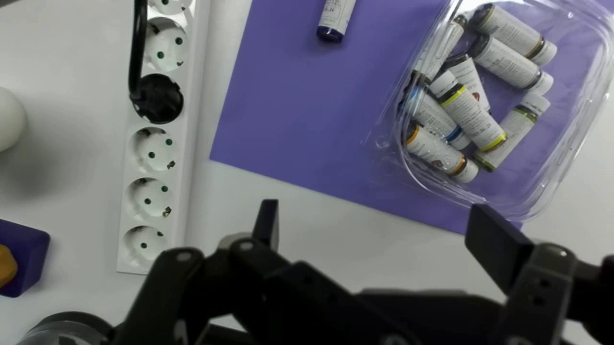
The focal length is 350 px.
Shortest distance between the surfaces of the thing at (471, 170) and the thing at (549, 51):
10.4 cm
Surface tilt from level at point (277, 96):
0 deg
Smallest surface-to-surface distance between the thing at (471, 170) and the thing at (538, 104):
6.5 cm
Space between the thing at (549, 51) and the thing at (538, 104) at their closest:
2.6 cm
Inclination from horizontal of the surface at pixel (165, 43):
4 deg
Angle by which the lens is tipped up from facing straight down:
12 deg
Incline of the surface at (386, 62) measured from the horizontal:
0 deg
